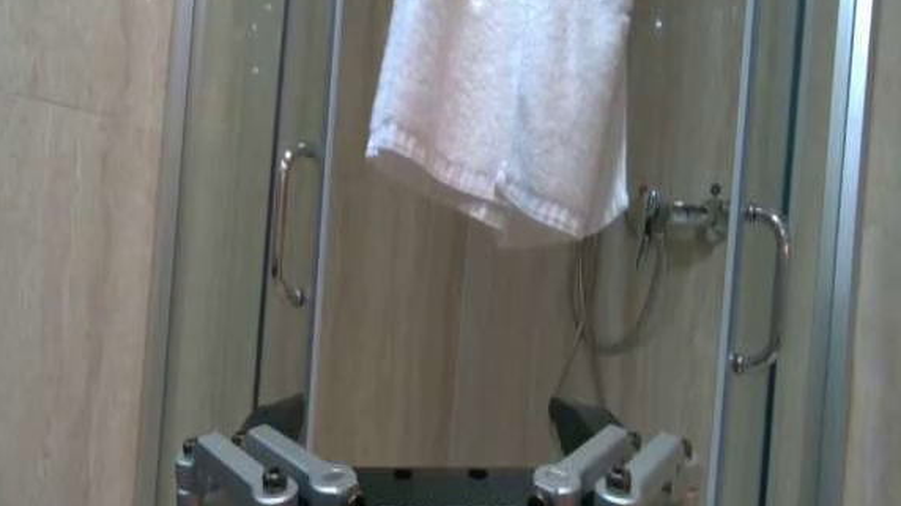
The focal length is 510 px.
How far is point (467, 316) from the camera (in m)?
1.416
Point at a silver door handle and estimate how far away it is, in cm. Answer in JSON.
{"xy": [741, 363], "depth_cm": 60.2}
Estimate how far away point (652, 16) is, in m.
1.077
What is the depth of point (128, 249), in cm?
90.8
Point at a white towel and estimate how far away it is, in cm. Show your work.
Location: (500, 106)
Edge pixels: (390, 34), (623, 54)
Size in the image = sqrt((623 - 390)**2 + (54 - 34)**2) = 234 px
Real size ~ 21.0 cm
Depth = focal length * real size / size in the image = 510 * 21.0 / 234 = 45.8 cm
